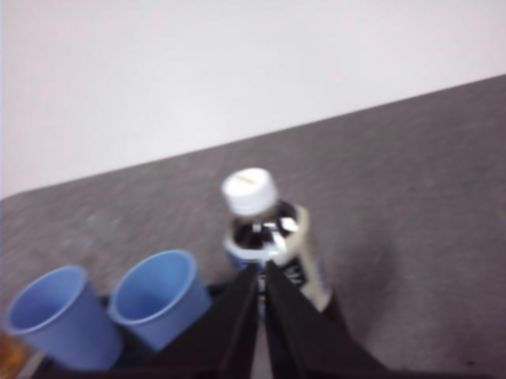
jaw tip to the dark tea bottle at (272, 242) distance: 104 millimetres
